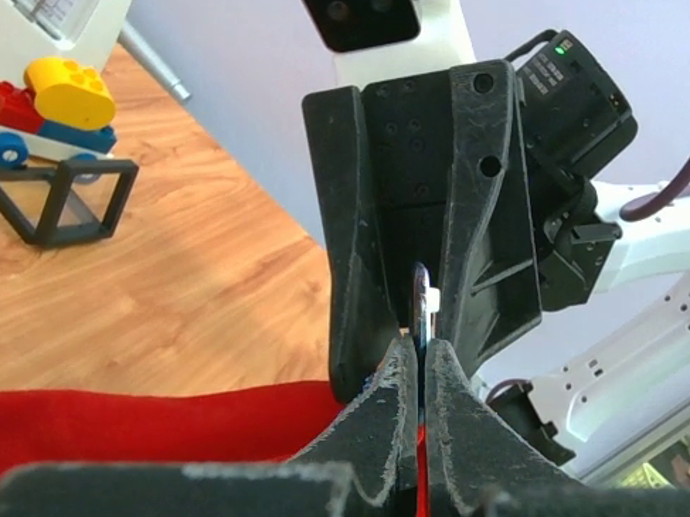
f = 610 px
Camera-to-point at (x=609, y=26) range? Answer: 72.1 cm
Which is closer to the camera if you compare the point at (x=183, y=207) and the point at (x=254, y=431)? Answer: the point at (x=254, y=431)
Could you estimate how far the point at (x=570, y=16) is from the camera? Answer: 73.1 cm
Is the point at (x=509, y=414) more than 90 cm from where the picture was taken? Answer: no
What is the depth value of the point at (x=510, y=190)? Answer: 22.7 cm
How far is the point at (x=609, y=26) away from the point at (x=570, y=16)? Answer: 5.0 cm
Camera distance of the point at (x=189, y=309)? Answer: 56.0 cm
